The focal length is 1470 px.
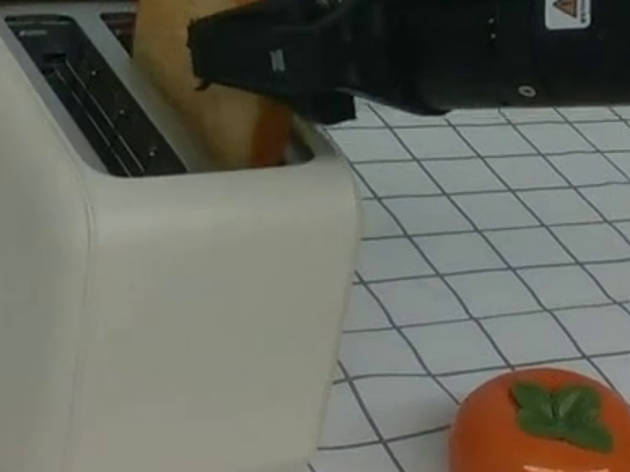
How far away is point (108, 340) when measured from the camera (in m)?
0.526

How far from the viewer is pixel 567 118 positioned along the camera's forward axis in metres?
1.032

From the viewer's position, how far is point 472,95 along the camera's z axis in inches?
19.45

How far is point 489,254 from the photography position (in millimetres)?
851

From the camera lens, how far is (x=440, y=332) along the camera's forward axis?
0.774 m

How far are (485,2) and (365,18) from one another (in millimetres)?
42

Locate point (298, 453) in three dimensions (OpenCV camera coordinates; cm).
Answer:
(-0.7, 8.9, 60.9)

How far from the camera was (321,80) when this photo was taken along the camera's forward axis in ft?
1.642

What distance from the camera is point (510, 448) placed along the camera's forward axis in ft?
2.042

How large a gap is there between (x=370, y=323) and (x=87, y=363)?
265 mm

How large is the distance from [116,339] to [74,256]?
0.038 m

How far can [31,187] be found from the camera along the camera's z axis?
52.7 cm

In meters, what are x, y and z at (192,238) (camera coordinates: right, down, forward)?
(-0.043, 0.001, 0.519)

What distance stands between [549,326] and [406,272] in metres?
0.083

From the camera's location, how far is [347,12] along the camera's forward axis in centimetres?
49.2

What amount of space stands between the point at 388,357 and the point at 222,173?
0.782ft

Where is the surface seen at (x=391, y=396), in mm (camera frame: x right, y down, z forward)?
(37, 78, 720)
